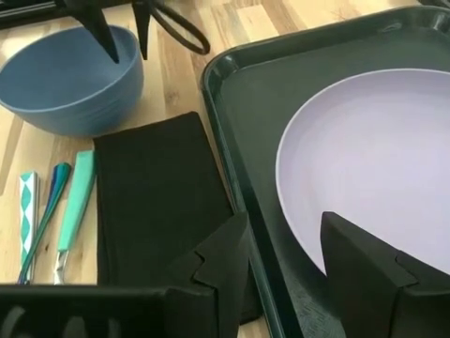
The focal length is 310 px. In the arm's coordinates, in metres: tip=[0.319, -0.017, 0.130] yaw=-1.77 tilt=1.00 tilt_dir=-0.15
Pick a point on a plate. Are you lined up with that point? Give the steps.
Plate: pixel (416, 150)
Where the gripper would land if lowered vertically: (283, 315)
Error right in the picture ≈ 0.138 m
Error up in the picture ≈ 0.147 m
Picture right, in the arm's axes = (cos(yaw), sin(yaw)) = (cos(-1.77), sin(-1.77)) = (-0.198, -0.980)
Picture up, in the arm's axes = (-sin(yaw), cos(yaw)) = (0.980, -0.198)
Move = error right × picture right + error up × picture up = 0.138 × (-0.198, -0.980) + 0.147 × (0.980, -0.198) = (0.117, -0.164) m
Goal = tip + move = (0.319, -0.017) + (0.117, -0.164) = (0.436, -0.181) m
Distance to move = √(0.117² + (-0.164)²) = 0.201 m
Lined up (within 0.02 m)? 0.201 ≥ 0.02, so no
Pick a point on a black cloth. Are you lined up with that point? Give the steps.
Black cloth: pixel (164, 207)
Where the gripper would land if lowered vertically: (283, 315)
Error right in the picture ≈ -0.109 m
Error up in the picture ≈ 0.095 m
Picture right, in the arm's axes = (cos(yaw), sin(yaw)) = (cos(-1.77), sin(-1.77)) = (-0.198, -0.980)
Picture up, in the arm's axes = (-sin(yaw), cos(yaw)) = (0.980, -0.198)
Move = error right × picture right + error up × picture up = -0.109 × (-0.198, -0.980) + 0.095 × (0.980, -0.198) = (0.115, 0.088) m
Goal = tip + move = (0.319, -0.017) + (0.115, 0.088) = (0.434, 0.071) m
Distance to move = √(0.115² + 0.088²) = 0.145 m
Lined up (within 0.02 m)? 0.145 ≥ 0.02, so no
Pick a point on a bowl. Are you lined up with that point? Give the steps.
Bowl: pixel (72, 92)
Where the gripper would land if lowered vertically: (283, 315)
Error right in the picture ≈ -0.252 m
Error up in the picture ≈ 0.255 m
Picture right, in the arm's axes = (cos(yaw), sin(yaw)) = (cos(-1.77), sin(-1.77)) = (-0.198, -0.980)
Picture up, in the arm's axes = (-sin(yaw), cos(yaw)) = (0.980, -0.198)
Move = error right × picture right + error up × picture up = -0.252 × (-0.198, -0.980) + 0.255 × (0.980, -0.198) = (0.300, 0.196) m
Goal = tip + move = (0.319, -0.017) + (0.300, 0.196) = (0.619, 0.179) m
Distance to move = √(0.300² + 0.196²) = 0.358 m
Lined up (within 0.02 m)? 0.358 ≥ 0.02, so no
